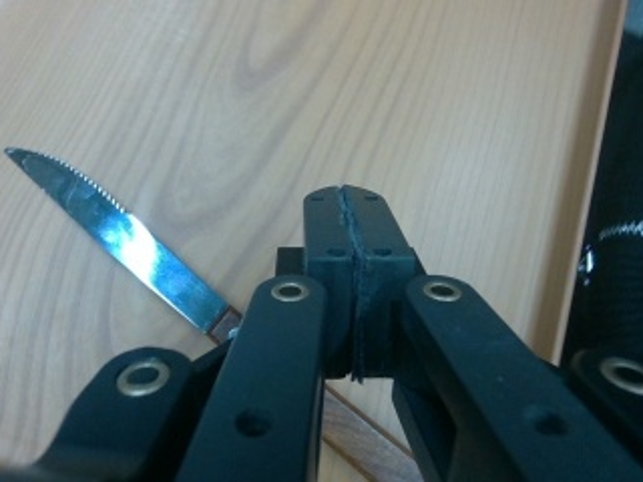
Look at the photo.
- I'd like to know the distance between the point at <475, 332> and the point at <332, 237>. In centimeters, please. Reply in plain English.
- Just about 3.5 centimetres.
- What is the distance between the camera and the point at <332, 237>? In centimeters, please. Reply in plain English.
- About 9.0 centimetres.
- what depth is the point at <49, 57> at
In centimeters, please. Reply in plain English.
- The depth is 17.9 centimetres.
